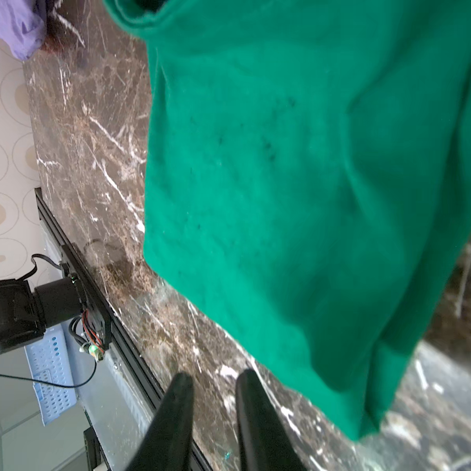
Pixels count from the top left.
distance left right from fingers to the green cloth at 327,203, in centimeters?
3.8 centimeters right
how far away is the green cloth at 327,203 from the camera in this shot
Use centimeters.
About 9.1 centimeters
